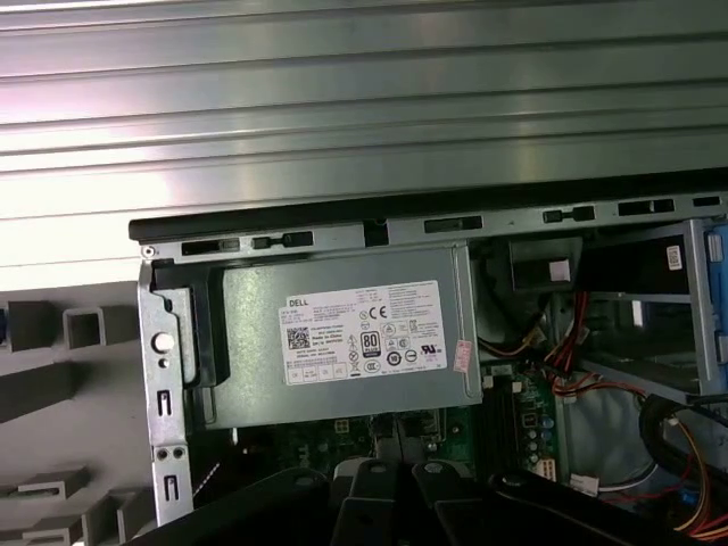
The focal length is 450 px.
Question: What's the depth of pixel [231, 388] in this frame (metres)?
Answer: Depth: 0.212 metres.

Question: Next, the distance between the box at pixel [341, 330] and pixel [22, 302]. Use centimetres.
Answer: Approximately 27.7 centimetres.

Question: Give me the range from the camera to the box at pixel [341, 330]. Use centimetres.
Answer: About 21.4 centimetres.

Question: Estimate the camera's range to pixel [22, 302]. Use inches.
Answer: I'd estimate 13.3 inches.

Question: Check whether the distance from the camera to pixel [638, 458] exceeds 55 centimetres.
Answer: No

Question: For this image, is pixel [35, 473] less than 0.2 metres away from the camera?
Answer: No

